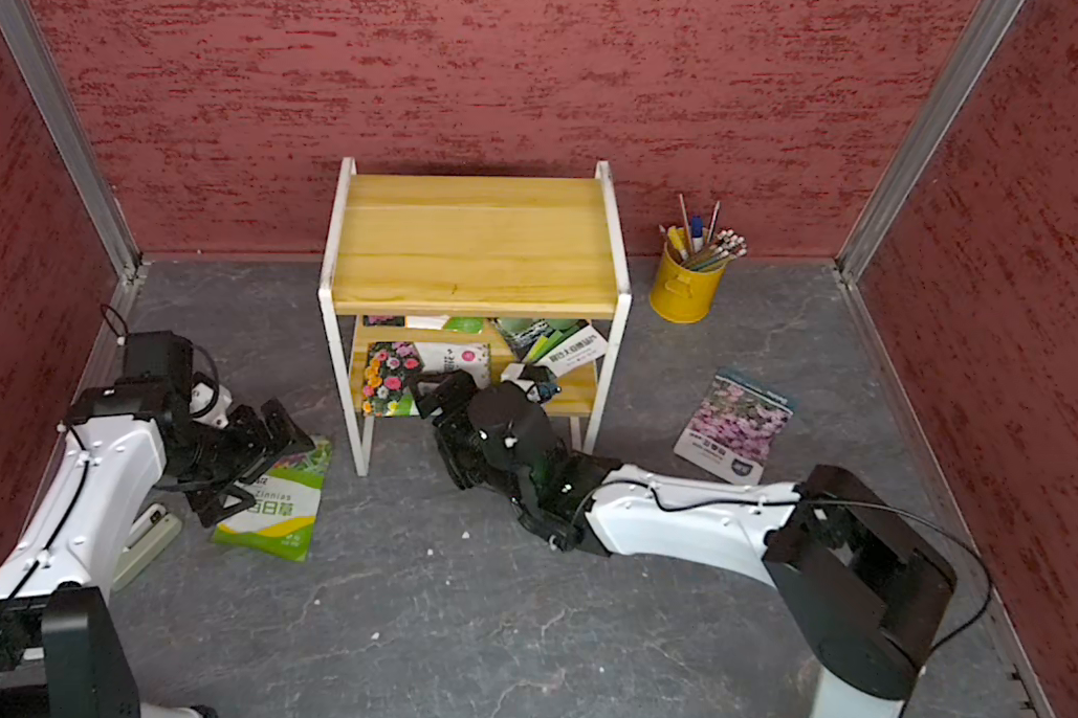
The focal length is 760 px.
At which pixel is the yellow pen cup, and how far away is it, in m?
(687, 285), 1.088 m
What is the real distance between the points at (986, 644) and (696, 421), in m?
0.403
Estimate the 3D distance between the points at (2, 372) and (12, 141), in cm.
29.2
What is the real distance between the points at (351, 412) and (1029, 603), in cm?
82.7
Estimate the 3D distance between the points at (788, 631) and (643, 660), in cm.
23.0
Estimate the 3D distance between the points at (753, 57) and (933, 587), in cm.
72.3
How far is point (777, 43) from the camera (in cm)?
97.7
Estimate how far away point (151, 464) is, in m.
0.589
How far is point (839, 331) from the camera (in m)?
1.155
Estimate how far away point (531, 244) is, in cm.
79.0
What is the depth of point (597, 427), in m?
0.876
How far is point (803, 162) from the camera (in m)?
1.129
